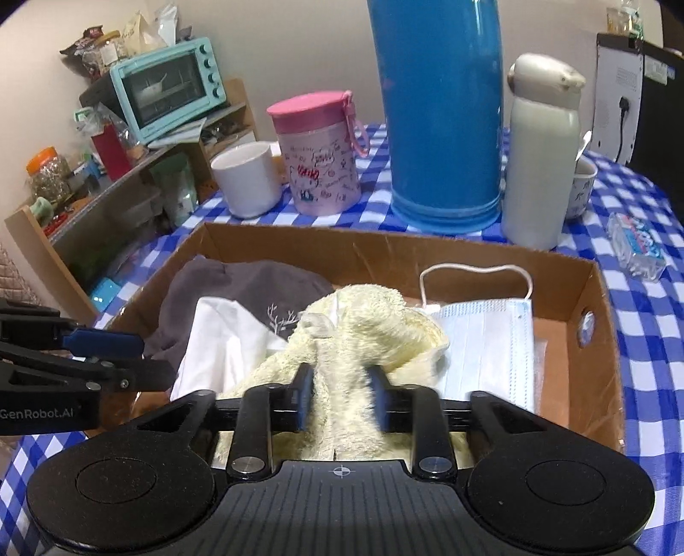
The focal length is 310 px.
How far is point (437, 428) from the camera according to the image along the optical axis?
0.070 metres

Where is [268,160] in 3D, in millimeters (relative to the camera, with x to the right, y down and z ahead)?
(-92, -171, 372)

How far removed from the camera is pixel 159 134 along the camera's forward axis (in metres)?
0.788

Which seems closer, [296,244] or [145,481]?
[145,481]

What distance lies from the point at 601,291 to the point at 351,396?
0.164m

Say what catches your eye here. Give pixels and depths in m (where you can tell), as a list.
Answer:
- tissue pack [637, 246]
- cream fleece [367, 316]: 0.127 m
- shallow cardboard box [384, 252]: 0.236 m
- oven [170, 87]: 0.795 m
- tall blue thermos [440, 111]: 0.239 m
- white mug [248, 180]: 0.370 m

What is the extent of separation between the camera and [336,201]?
367 mm

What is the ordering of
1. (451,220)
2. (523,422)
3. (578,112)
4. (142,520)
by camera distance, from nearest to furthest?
(142,520), (523,422), (578,112), (451,220)

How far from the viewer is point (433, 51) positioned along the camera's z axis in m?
0.199

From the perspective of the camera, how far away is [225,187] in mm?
380

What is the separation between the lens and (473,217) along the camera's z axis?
0.996ft

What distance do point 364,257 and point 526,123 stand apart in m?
0.182

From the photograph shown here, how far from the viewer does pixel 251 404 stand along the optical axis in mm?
81

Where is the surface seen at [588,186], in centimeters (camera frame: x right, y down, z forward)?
(27.2, -12.1, 25.8)

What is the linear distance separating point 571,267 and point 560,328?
5.7cm

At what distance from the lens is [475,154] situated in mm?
262

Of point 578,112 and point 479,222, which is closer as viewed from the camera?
point 578,112

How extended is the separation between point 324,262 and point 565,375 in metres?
0.211
